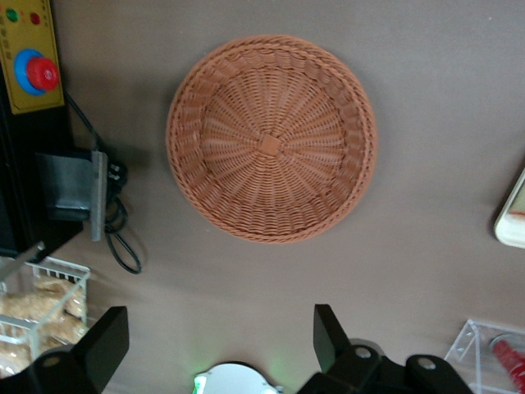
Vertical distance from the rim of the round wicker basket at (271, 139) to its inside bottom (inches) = 1.7
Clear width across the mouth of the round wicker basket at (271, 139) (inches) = 10.8
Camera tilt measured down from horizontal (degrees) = 65
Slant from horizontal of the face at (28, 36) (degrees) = 88
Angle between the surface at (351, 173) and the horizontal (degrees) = 59
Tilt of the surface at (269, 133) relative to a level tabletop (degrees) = 1
